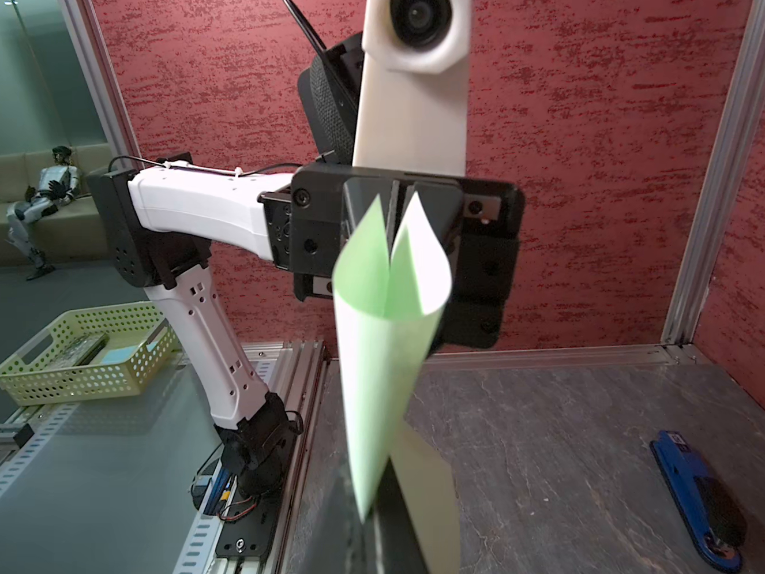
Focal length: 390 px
The blue stapler is how far from the camera?
=> 435mm
Measure the width of the blue stapler from the image.
=> 57mm
